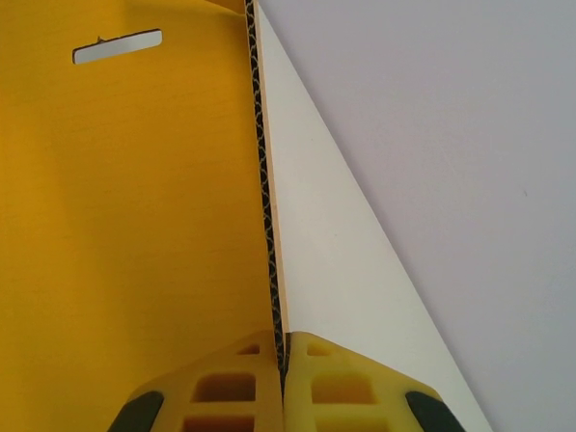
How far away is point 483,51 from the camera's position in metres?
0.391

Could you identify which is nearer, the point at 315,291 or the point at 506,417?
the point at 315,291

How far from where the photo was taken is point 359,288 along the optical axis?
429 millimetres

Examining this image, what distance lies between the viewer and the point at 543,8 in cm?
35.5

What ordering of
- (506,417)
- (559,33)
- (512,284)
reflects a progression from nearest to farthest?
(559,33)
(512,284)
(506,417)

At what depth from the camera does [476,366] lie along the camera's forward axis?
0.508 meters

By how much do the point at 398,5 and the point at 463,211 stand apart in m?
0.253

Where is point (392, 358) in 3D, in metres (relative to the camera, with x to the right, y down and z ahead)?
(0.116, 0.158, 0.421)

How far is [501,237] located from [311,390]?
0.442 metres

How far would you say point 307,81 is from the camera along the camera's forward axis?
52.9 cm

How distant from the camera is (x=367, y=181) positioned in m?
0.521

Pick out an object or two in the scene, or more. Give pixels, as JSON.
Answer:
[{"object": "slotted orange panel", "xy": [118, 222]}]

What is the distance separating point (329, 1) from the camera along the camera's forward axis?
0.478m

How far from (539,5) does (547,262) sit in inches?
10.37

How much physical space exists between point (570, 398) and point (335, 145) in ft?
1.385

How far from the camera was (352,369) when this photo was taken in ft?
0.238

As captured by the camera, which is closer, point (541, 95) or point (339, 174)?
point (541, 95)

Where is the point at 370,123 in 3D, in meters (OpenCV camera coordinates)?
(0.107, -0.121, 0.493)
